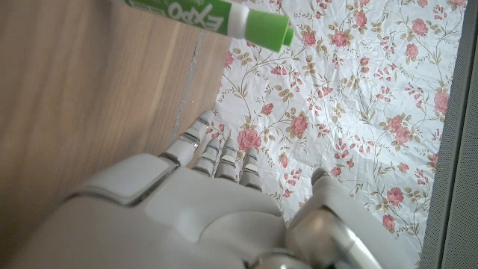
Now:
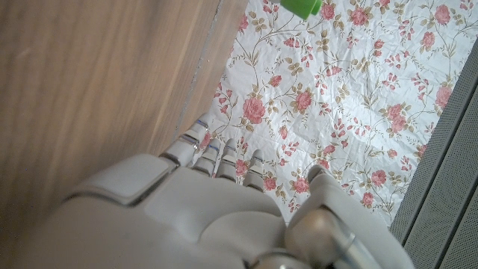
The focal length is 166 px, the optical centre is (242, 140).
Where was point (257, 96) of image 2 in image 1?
[250, 127]
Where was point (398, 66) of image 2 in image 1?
[388, 78]
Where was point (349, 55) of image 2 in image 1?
[338, 75]
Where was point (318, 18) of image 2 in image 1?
[301, 45]
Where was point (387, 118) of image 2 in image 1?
[389, 131]
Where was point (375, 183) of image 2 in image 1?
[392, 203]
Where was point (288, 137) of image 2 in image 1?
[289, 164]
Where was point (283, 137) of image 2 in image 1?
[284, 166]
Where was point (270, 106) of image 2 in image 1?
[266, 135]
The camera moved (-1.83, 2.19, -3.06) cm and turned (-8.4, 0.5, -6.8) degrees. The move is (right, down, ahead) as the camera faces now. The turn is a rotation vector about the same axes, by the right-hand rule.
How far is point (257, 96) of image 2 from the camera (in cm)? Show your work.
In image 1: (250, 127)
Lens distortion: small
Without the rotation = (250, 127) rotated by (8.4, -0.5, 6.8) degrees = (252, 103)
Shift in y = 103 - 96 = 7 px, too small to triangulate
Estimated depth ~ 56.8 cm
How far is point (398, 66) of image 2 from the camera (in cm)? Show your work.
In image 1: (388, 78)
Lens distortion: small, but non-square pixels can throw off triangulation
Estimated depth ~ 59.8 cm
